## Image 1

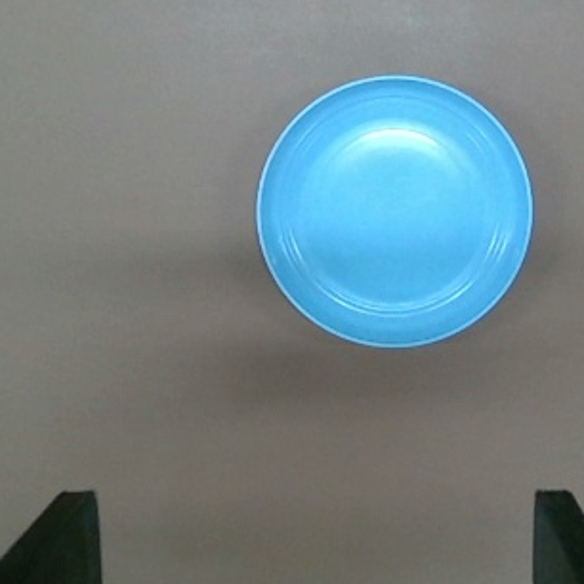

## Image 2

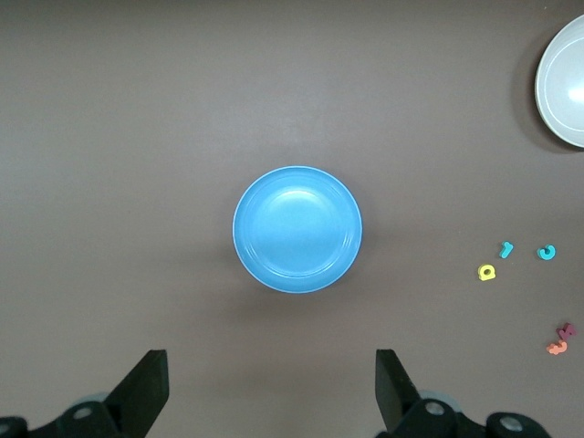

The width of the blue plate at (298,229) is 0.20 m.
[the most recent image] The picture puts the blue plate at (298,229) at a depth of 0.56 m.
